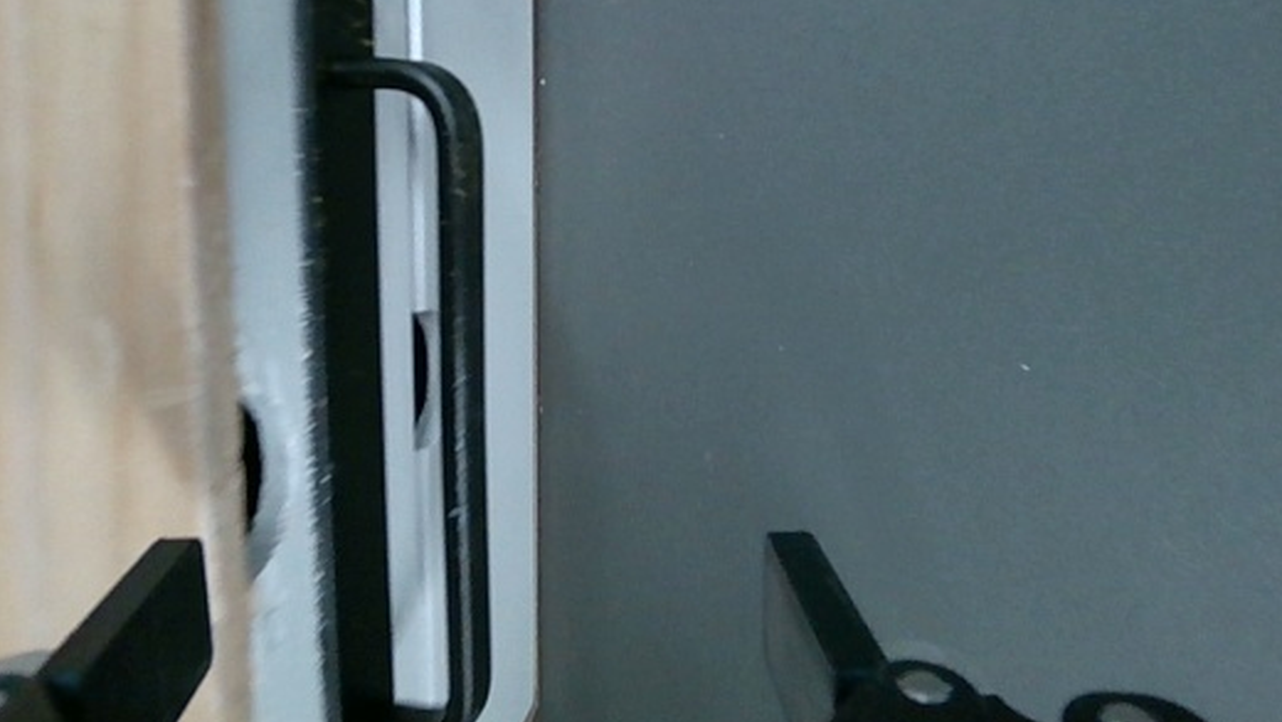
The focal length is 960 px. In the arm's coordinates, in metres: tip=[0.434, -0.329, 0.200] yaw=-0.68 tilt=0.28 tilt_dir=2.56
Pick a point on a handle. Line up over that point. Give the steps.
Handle: pixel (454, 402)
Going straight down, the gripper lands at: (678, 336)
Offset right in the picture ≈ -0.027 m
Offset up in the picture ≈ 0.017 m (measured in the arm's xy plane; from this camera angle, the point appears below the landing spot)
Picture right, in the arm's axes = (cos(yaw), sin(yaw)) = (cos(-0.68), sin(-0.68)) = (0.778, -0.629)
Picture up, in the arm's axes = (-sin(yaw), cos(yaw)) = (0.629, 0.778)
Move = offset right × picture right + offset up × picture up = -0.027 × (0.778, -0.629) + 0.017 × (0.629, 0.778) = (-0.010, 0.030) m
Goal = tip + move = (0.434, -0.329) + (-0.010, 0.030) = (0.424, -0.299) m
Distance to move = √((-0.010)² + 0.030²) = 0.032 m
Lined up before the move (within 0.02 m)? 0.032 ≥ 0.02, so no
